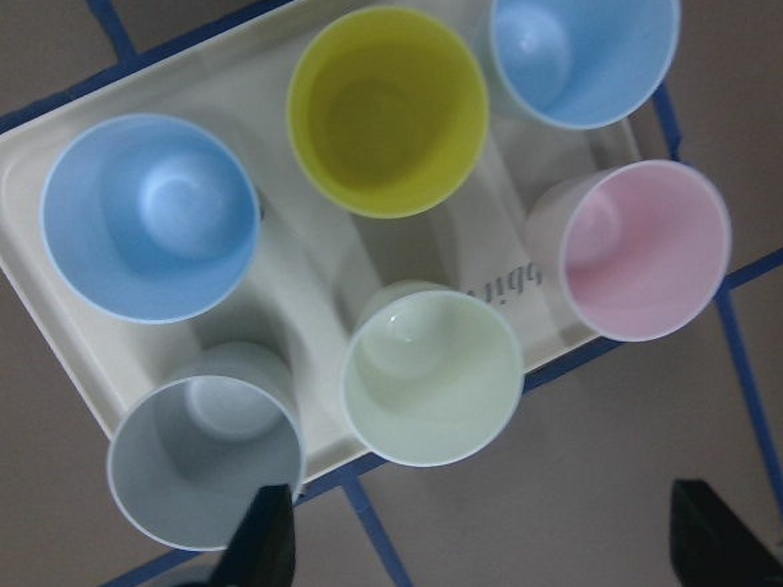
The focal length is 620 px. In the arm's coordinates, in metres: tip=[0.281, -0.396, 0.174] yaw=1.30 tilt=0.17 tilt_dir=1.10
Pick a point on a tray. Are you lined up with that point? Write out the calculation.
Tray: pixel (324, 258)
Going straight down, the gripper lands at: (403, 338)
Error right in the picture ≈ -0.038 m
Error up in the picture ≈ 0.043 m
Picture right, in the arm's axes = (cos(yaw), sin(yaw)) = (cos(1.30), sin(1.30)) = (0.267, 0.964)
Picture up, in the arm's axes = (-sin(yaw), cos(yaw)) = (-0.964, 0.267)
Move = error right × picture right + error up × picture up = -0.038 × (0.267, 0.964) + 0.043 × (-0.964, 0.267) = (-0.052, -0.025) m
New position = tip + move = (0.281, -0.396) + (-0.052, -0.025) = (0.229, -0.421) m
Distance to move = √((-0.052)² + (-0.025)²) = 0.058 m
Lined up (within 0.02 m)? 0.058 ≥ 0.02, so no
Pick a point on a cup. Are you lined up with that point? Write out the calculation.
Cup: pixel (387, 94)
Going straight down, the gripper lands at: (403, 338)
Error right in the picture ≈ -0.006 m
Error up in the picture ≈ 0.121 m
Picture right, in the arm's axes = (cos(yaw), sin(yaw)) = (cos(1.30), sin(1.30)) = (0.267, 0.964)
Picture up, in the arm's axes = (-sin(yaw), cos(yaw)) = (-0.964, 0.267)
Move = error right × picture right + error up × picture up = -0.006 × (0.267, 0.964) + 0.121 × (-0.964, 0.267) = (-0.118, 0.027) m
New position = tip + move = (0.281, -0.396) + (-0.118, 0.027) = (0.163, -0.369) m
Distance to move = √((-0.118)² + 0.027²) = 0.121 m
Lined up (within 0.02 m)? 0.121 ≥ 0.02, so no
